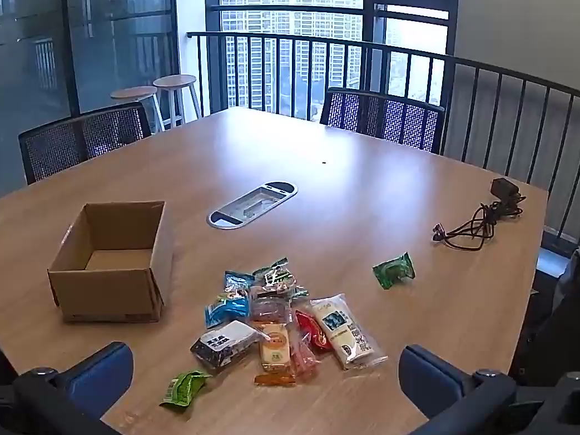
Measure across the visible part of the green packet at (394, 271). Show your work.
True size ≈ 6.3 cm
Edges: (377, 279), (412, 264)
Size in pixels = sqrt((412 - 377)^2 + (279 - 264)^2) = 38 px
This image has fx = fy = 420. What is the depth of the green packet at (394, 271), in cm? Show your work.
Depth = focal length * true size / size in pixels = 420 * 6.3 / 38 = 69.6 cm
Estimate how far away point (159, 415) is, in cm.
44.9
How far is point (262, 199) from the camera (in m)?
0.902
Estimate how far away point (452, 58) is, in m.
1.626
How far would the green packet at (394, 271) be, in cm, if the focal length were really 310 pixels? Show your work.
Depth = focal length * true size / size in pixels = 310 * 6.3 / 38 = 51.4 cm
